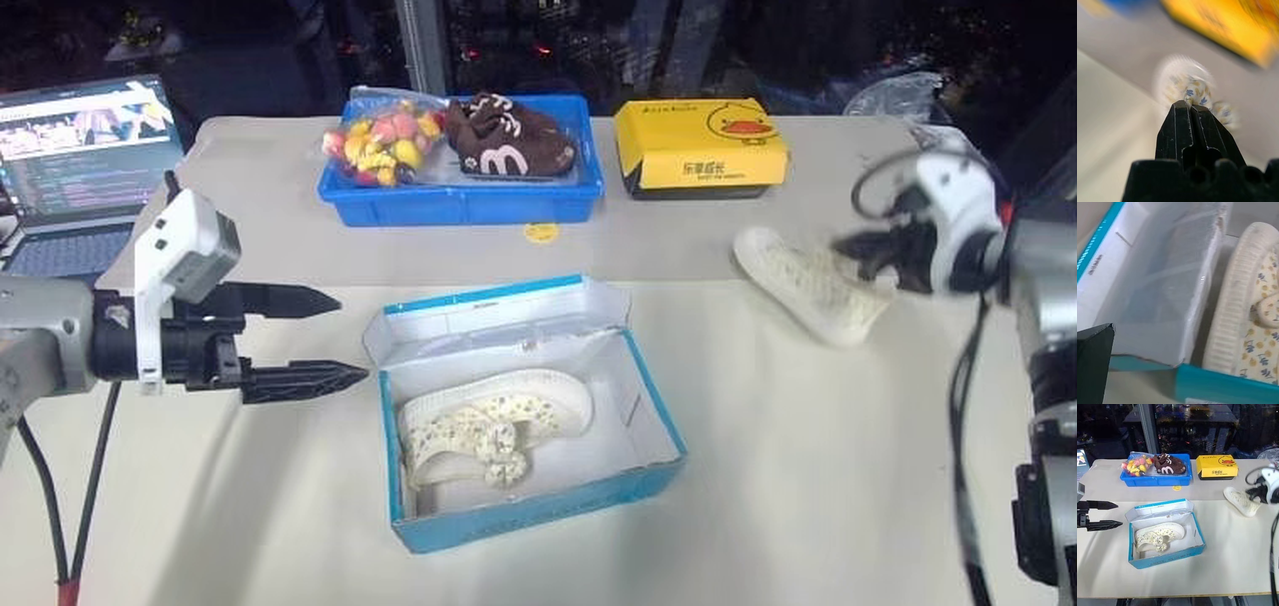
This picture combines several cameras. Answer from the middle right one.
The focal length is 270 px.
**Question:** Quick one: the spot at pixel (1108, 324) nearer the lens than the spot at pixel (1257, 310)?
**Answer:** yes

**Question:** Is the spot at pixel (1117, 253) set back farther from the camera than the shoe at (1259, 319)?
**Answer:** yes

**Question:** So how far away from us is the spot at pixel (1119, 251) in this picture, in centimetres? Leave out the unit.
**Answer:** 27.6

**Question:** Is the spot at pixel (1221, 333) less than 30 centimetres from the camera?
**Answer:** yes

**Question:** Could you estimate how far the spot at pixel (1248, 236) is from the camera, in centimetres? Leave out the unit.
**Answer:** 22.7

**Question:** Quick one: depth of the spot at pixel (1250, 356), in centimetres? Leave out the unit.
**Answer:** 20.7

